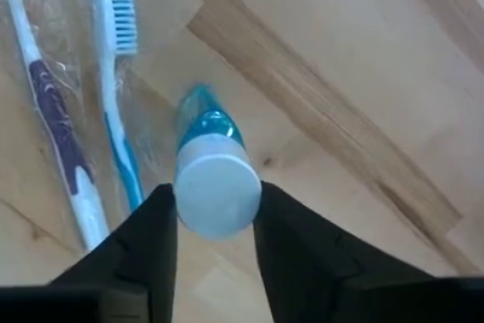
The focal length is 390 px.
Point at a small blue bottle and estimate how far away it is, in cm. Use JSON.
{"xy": [211, 170], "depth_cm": 9.7}
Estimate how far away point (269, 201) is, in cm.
9.3
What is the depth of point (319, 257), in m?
0.066
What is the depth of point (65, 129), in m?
0.174
